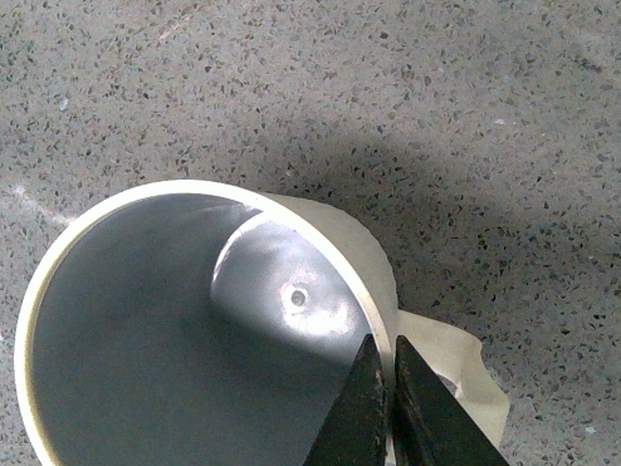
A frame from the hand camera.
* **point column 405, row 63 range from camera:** 0.188 m
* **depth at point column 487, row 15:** 0.182 m
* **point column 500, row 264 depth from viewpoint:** 0.180 m
